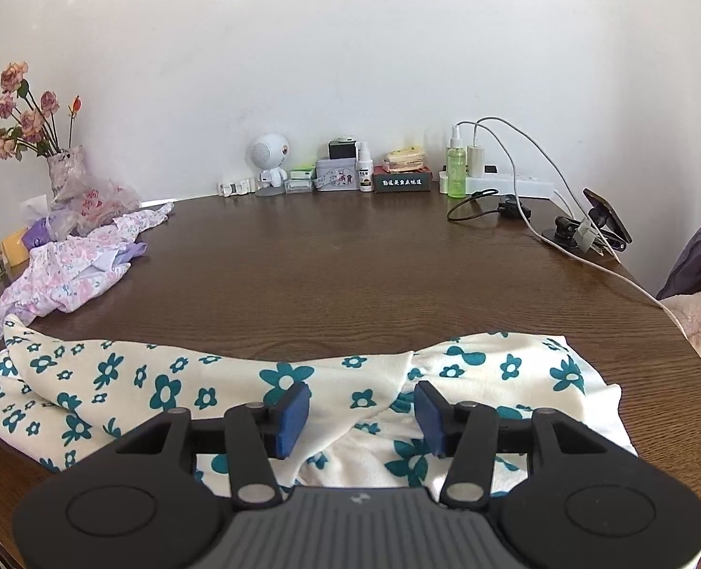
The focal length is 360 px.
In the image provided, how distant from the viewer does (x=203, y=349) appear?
0.920ft

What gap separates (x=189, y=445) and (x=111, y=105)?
42.31 inches

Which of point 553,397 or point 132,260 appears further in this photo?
point 132,260

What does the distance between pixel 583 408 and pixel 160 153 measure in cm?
99.1

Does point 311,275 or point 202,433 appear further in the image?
point 311,275

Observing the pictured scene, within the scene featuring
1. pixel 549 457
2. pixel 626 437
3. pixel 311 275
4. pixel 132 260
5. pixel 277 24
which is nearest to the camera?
pixel 549 457

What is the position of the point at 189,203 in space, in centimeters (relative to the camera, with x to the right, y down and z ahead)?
(-38.9, -19.9, 78.9)

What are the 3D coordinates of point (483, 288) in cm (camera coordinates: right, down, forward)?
(12.6, 0.3, 32.3)

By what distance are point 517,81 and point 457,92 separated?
134 mm

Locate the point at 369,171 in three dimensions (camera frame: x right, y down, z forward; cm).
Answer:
(3.5, -21.6, 66.0)

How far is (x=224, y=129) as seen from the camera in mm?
754

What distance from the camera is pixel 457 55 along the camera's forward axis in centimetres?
59.7

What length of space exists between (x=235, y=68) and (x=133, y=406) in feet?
2.490

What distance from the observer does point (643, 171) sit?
1.982ft

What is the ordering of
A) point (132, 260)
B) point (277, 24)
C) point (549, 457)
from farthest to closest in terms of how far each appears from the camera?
point (277, 24)
point (132, 260)
point (549, 457)

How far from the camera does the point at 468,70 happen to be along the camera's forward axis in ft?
1.999

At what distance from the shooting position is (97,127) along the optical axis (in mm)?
780

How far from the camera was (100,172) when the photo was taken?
84.8cm

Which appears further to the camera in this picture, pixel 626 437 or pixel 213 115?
pixel 213 115

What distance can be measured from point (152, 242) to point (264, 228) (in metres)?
0.219

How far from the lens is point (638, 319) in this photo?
251 millimetres

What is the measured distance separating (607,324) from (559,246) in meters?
0.164

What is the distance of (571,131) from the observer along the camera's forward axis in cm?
61.6
